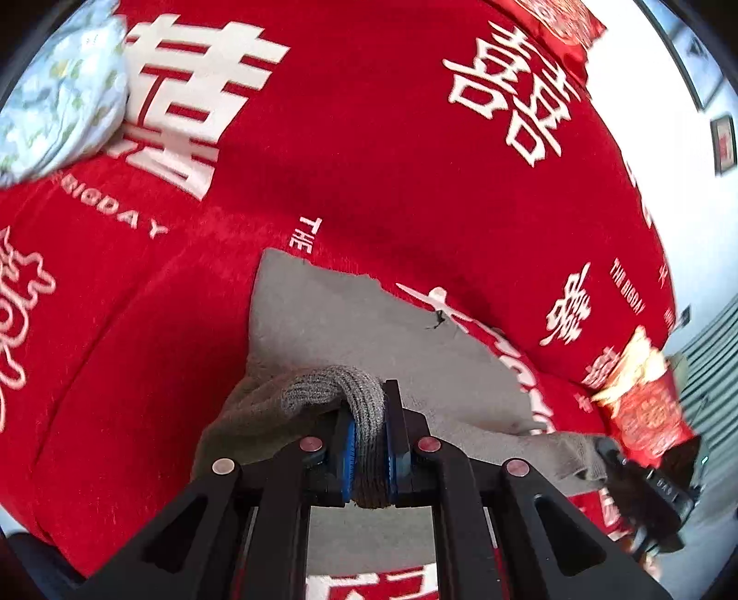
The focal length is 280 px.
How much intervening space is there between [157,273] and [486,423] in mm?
422

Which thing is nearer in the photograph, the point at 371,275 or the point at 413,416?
the point at 413,416

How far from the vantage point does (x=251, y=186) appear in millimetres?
363

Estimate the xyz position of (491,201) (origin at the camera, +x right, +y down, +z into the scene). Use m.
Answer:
(0.184, -0.176, 0.388)

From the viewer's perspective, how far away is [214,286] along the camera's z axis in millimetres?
253

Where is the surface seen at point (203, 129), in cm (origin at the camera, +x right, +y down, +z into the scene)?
(-24.2, -26.7, 29.1)

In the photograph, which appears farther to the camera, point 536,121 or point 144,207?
point 536,121

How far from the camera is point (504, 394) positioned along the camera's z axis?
1.266 feet

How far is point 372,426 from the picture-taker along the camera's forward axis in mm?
91

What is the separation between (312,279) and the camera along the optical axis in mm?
317

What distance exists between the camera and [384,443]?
8.9cm

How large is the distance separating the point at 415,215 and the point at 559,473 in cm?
36.1

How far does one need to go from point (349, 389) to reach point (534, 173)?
18.73 inches

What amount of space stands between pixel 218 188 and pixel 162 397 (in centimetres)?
33.9

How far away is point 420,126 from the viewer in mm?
333

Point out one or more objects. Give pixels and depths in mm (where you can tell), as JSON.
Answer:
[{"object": "small red cushion", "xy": [646, 406]}, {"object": "crumpled pale floral cloth", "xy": [56, 93]}, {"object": "red sofa cover", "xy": [369, 139], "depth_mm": 335}, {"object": "grey knit garment", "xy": [369, 333], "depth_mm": 317}]

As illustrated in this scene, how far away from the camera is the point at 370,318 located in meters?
0.335

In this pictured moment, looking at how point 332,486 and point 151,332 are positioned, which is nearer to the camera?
point 332,486
